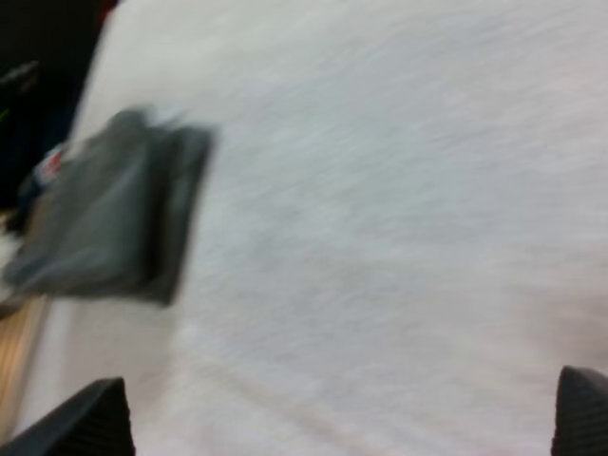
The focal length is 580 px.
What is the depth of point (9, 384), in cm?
70.8
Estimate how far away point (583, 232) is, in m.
0.290
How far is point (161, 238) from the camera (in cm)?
49.5
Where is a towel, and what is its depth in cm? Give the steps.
Position in the image: (105, 229)
Edges: (86, 297), (132, 109)
Apparent size = √((132 - 86)² + (297 - 109)²) = 194 px
Real size ≈ 16.0 cm
Depth = focal length × real size / apparent size = 580 × 16.0 / 194 = 47.8 cm
